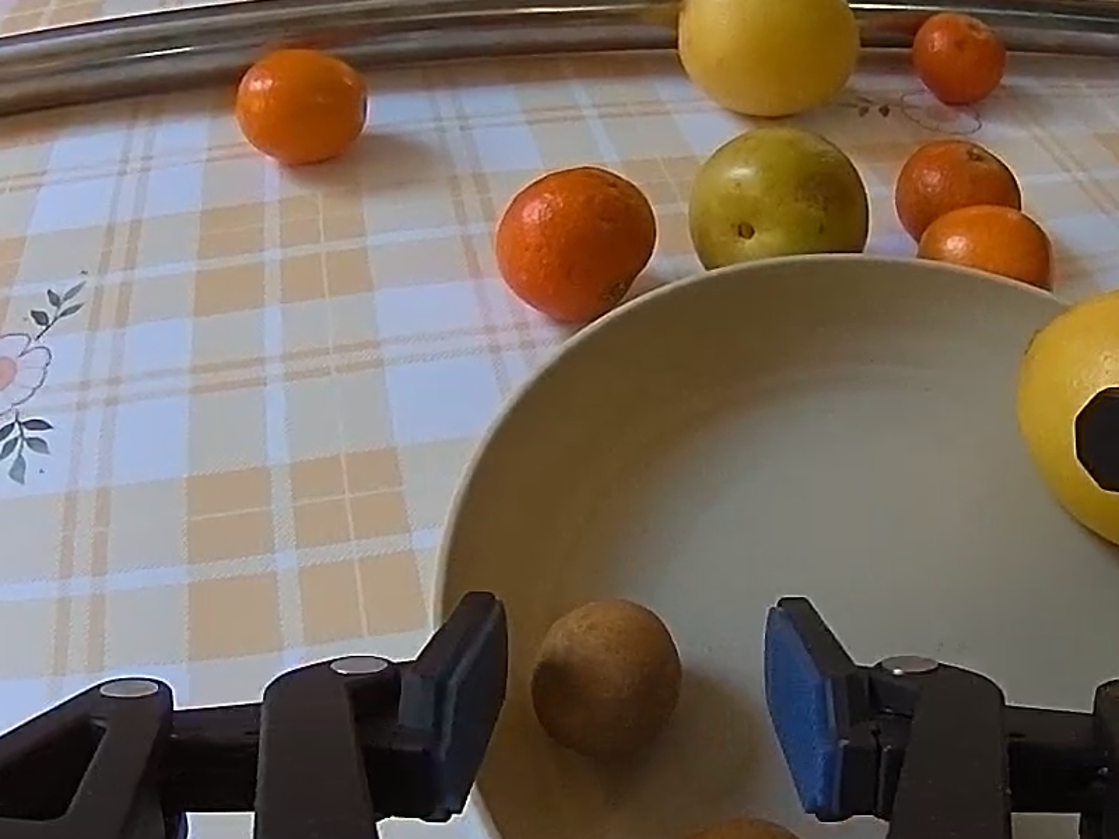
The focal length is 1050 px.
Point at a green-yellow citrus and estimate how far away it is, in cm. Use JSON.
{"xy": [779, 196], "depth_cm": 24.9}
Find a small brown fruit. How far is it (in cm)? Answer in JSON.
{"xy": [609, 674], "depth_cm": 16.7}
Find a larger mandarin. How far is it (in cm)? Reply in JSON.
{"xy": [576, 242], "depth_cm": 24.6}
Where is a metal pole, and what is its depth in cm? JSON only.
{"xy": [399, 56], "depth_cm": 34.5}
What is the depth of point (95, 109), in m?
0.327
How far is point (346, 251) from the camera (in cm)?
28.1
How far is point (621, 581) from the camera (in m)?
0.204
